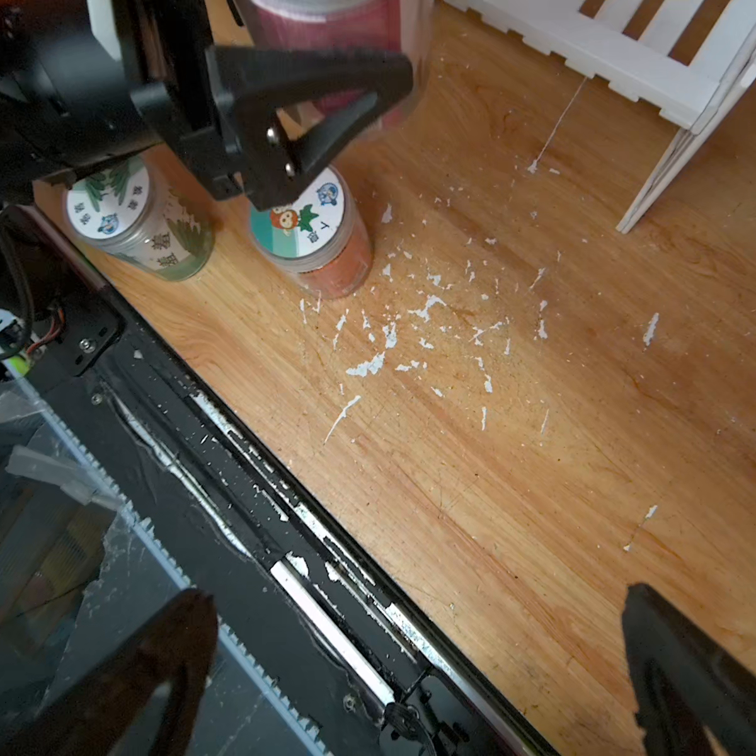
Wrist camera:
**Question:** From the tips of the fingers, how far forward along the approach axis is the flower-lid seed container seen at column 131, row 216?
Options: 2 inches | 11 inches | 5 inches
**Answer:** 11 inches

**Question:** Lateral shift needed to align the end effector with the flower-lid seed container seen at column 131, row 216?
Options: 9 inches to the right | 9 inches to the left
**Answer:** 9 inches to the left

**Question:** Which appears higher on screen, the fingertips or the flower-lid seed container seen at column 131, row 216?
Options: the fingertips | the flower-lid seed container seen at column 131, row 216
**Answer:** the flower-lid seed container seen at column 131, row 216

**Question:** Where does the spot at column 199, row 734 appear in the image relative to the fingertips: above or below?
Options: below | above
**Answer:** below

